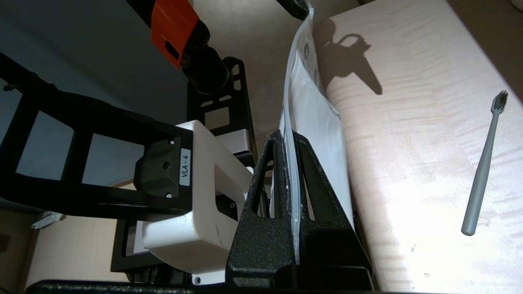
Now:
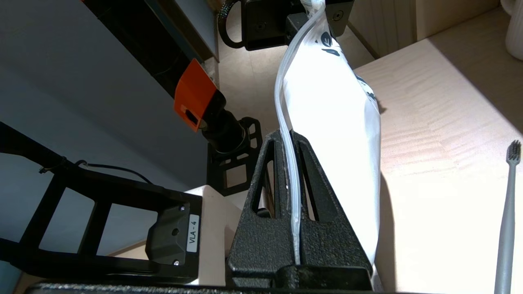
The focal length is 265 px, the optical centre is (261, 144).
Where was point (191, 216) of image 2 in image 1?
[182, 150]
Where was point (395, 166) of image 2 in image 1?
[386, 112]
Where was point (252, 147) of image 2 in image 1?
[235, 89]
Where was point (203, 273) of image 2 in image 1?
[196, 207]
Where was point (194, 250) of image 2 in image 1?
[187, 183]
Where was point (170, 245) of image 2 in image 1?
[162, 178]
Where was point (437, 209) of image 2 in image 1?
[422, 153]
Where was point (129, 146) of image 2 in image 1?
[97, 83]
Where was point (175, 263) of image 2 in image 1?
[168, 195]
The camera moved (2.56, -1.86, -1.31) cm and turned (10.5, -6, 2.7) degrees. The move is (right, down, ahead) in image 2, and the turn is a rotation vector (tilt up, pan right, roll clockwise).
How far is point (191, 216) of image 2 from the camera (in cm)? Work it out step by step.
Match in image 1: (182, 150)
Lens distortion: small
With the camera's turn undone = (182, 150) rotated by (-10.5, 6, -2.7) degrees = (212, 202)
Shift in x = 212 - 191 = 21 px
Pixels from centre = 212 - 261 = -49 px
Depth = (focal length × move right - pixels from centre × move ahead) / shift = (265 × 2.56 - (-49) × (-1.31)) / 21 = (678.4 - 64.19) / 21 = 614.21 / 21 = 29.2 cm
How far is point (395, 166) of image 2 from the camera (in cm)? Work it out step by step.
Match in image 1: (386, 112)
Lens distortion: small
With the camera's turn undone = (386, 112) rotated by (-10.5, 6, -2.7) degrees = (420, 154)
Shift in x = 420 - 395 = 25 px
Pixels from centre = 420 - 261 = 159 px
Depth = (focal length × move right - pixels from centre × move ahead) / shift = (265 × 2.56 - 159 × (-1.31)) / 25 = (678.4 - (-208.29)) / 25 = 886.69 / 25 = 35.5 cm
